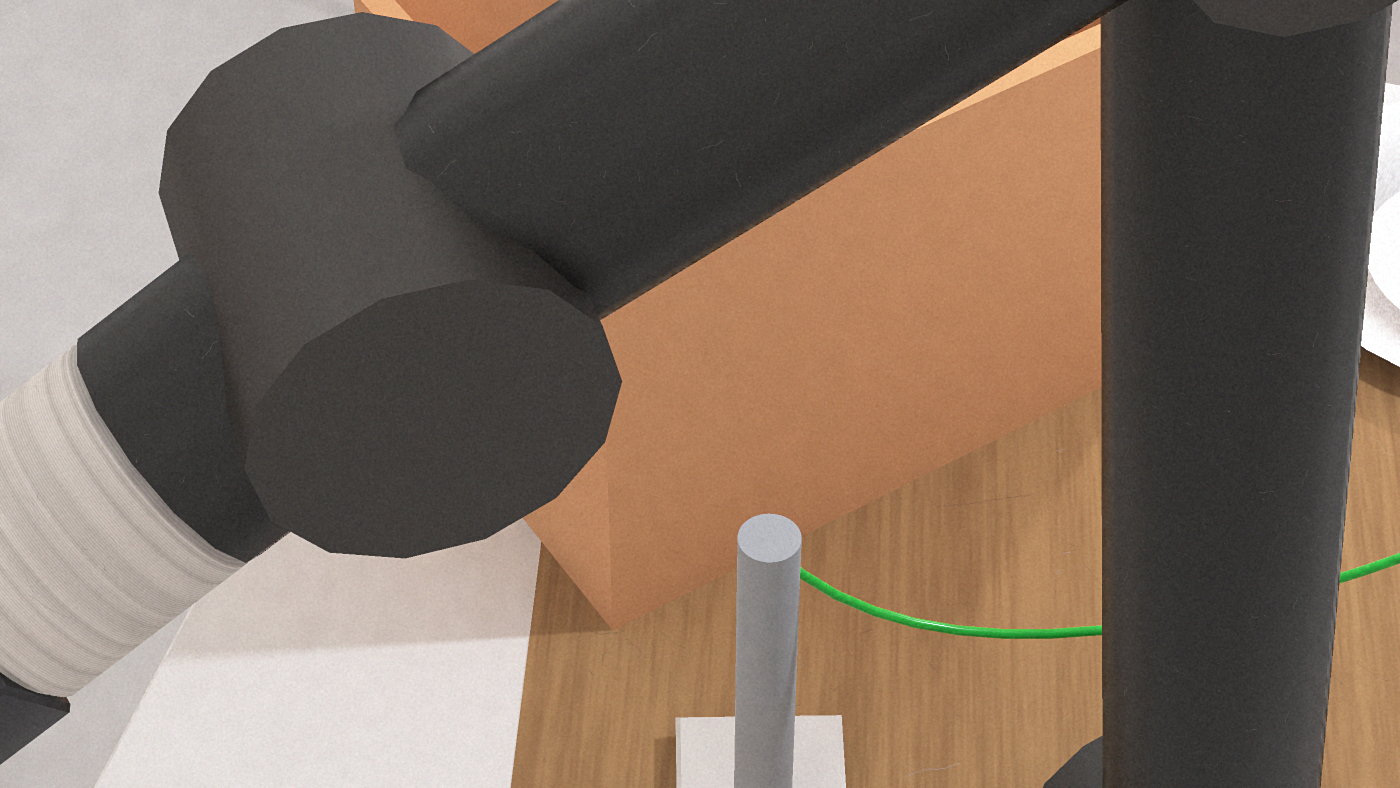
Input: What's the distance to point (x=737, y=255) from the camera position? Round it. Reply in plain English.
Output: Roughly 122cm.
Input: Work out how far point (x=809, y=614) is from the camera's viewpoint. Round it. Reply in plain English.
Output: Around 134cm.
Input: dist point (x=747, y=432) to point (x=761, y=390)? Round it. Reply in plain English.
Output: About 2cm apart.
